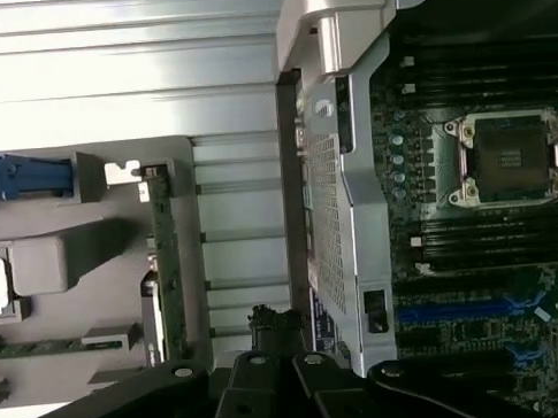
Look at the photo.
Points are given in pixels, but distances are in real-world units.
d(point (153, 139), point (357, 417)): 31.4 cm.
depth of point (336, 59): 21.1 cm.
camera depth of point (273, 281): 37.9 cm.
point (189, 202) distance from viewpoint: 36.5 cm.
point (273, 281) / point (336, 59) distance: 21.5 cm.
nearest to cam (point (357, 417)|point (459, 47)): Point (357, 417).
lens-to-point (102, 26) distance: 35.6 cm.
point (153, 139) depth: 36.0 cm.
